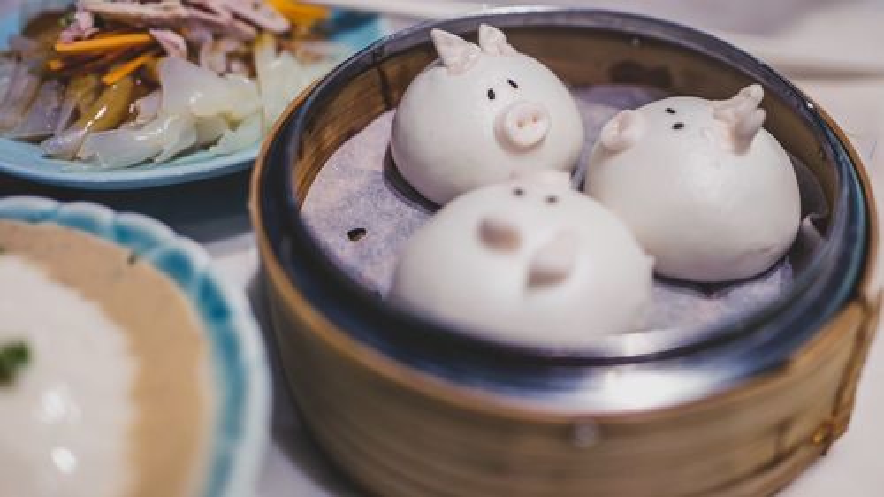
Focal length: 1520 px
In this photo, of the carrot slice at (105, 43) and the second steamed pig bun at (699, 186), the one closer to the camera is the second steamed pig bun.
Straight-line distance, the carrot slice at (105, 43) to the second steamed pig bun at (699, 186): 23 cm.
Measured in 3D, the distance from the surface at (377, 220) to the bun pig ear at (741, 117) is 11 cm.
